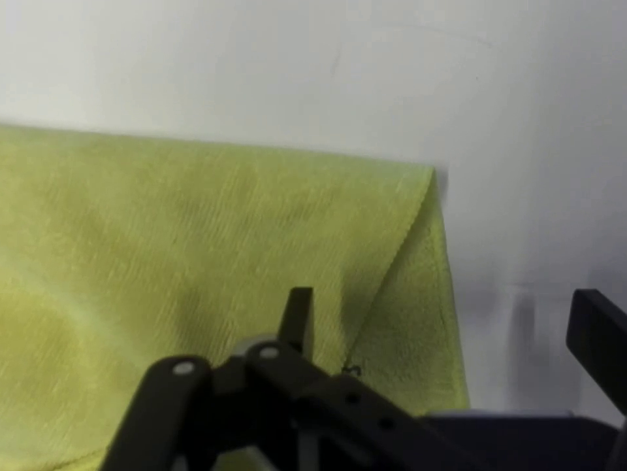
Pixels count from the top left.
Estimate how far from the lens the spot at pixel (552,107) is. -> 177 mm
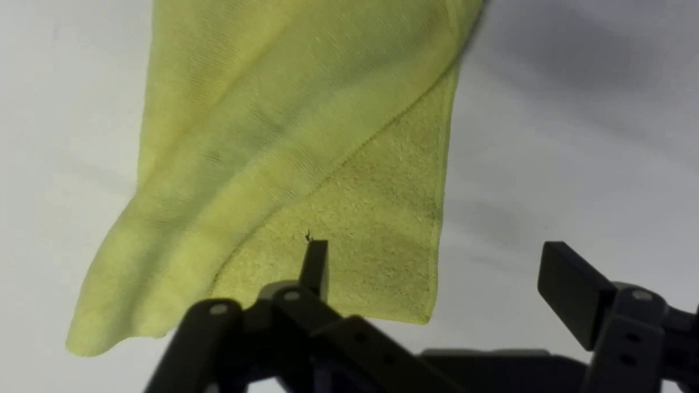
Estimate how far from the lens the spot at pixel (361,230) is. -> 251 mm
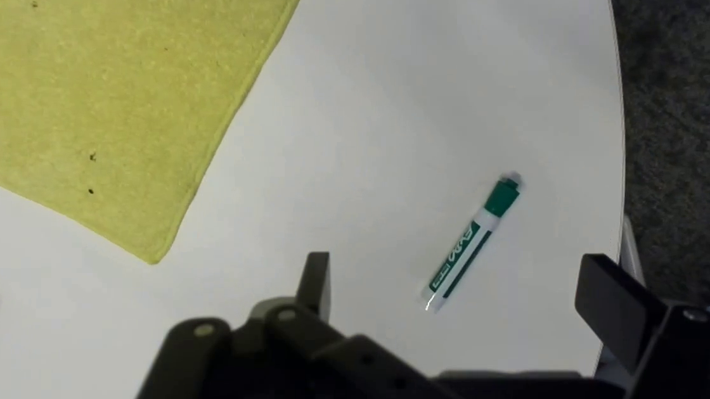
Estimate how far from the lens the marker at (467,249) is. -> 357 mm
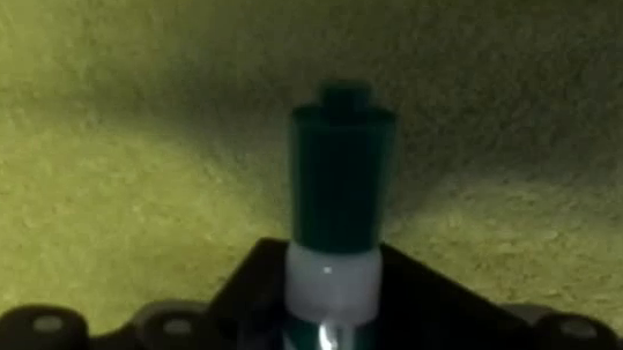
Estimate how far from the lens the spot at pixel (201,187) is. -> 195 mm
